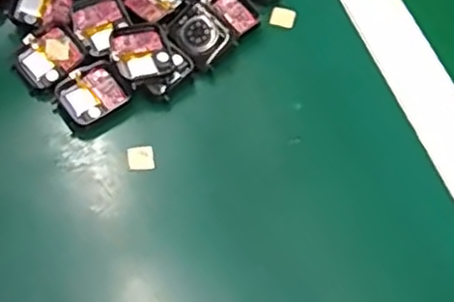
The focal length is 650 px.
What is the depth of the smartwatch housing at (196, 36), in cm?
42.6
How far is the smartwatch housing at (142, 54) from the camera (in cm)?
41.8
